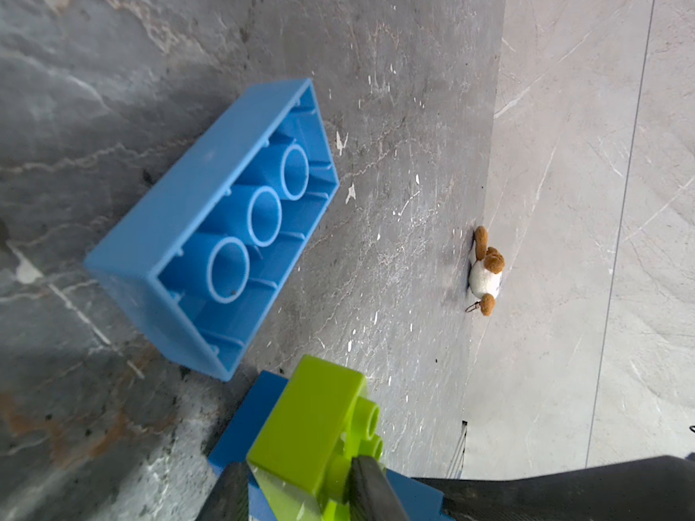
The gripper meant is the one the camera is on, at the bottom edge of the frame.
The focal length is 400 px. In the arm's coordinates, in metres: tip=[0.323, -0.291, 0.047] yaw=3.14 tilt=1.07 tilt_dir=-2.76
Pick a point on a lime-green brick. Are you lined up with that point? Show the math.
Lime-green brick: at (321, 423)
Going straight down, the gripper lands at: (298, 486)
Gap right in the image ≈ 0.004 m
Gap up in the image ≈ 0.014 m
Image right, in the arm's axes = (cos(yaw), sin(yaw)) = (cos(3.14), sin(3.14)) = (-1.000, 0.002)
Image up, in the arm's axes = (-sin(yaw), cos(yaw)) = (-0.002, -1.000)
Move = gap right × image right + gap up × image up = 0.004 × (-1.000, 0.002) + 0.014 × (-0.002, -1.000) = (-0.004, -0.014) m
Target = tip + move = (0.323, -0.291) + (-0.004, -0.014) = (0.319, -0.305) m
Length of the move = √((-0.004)² + (-0.014)²) = 0.015 m
Lined up (within 0.02 m)? 0.015 < 0.02, so yes
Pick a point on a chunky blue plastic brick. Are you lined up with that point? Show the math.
Chunky blue plastic brick: at (194, 263)
Going straight down, the gripper lands at: (298, 486)
Gap right in the image ≈ -0.021 m
Gap up in the image ≈ 0.052 m
Image right, in the arm's axes = (cos(yaw), sin(yaw)) = (cos(3.14), sin(3.14)) = (-1.000, 0.002)
Image up, in the arm's axes = (-sin(yaw), cos(yaw)) = (-0.002, -1.000)
Move = gap right × image right + gap up × image up = -0.021 × (-1.000, 0.002) + 0.052 × (-0.002, -1.000) = (0.021, -0.052) m
Target = tip + move = (0.323, -0.291) + (0.021, -0.052) = (0.344, -0.343) m
Length of the move = √(0.021² + (-0.052)²) = 0.056 m
Lined up (within 0.02 m)? 0.056 ≥ 0.02, so no
